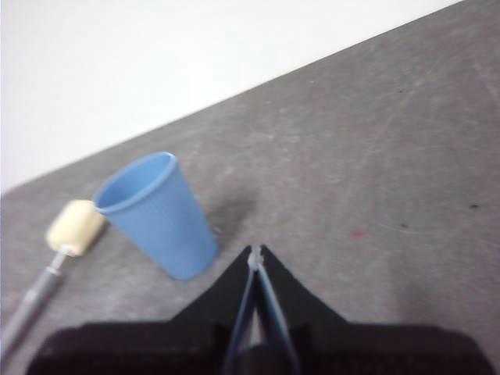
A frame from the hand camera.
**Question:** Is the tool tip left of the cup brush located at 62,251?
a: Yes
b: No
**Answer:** b

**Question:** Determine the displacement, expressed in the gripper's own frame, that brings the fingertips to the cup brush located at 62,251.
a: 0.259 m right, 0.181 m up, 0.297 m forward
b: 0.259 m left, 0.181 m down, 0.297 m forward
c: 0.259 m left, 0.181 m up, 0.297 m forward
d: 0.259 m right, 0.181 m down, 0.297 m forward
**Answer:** b

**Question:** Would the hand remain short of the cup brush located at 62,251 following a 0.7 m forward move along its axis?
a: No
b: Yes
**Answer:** a

